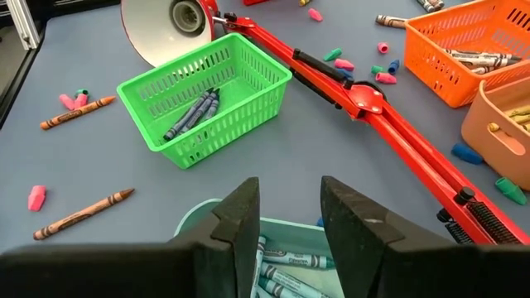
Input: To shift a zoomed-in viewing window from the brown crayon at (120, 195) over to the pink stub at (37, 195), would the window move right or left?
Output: Left.
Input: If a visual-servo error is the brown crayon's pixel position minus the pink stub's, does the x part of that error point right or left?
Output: Right.
